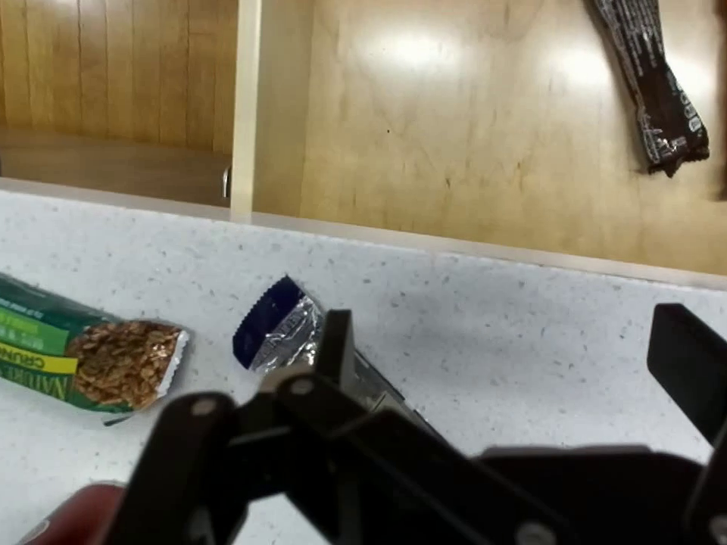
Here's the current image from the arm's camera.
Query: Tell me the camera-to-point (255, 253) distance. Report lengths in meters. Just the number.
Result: 0.249
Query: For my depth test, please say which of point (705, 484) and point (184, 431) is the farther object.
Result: point (184, 431)
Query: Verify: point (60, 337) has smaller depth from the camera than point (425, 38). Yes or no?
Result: yes
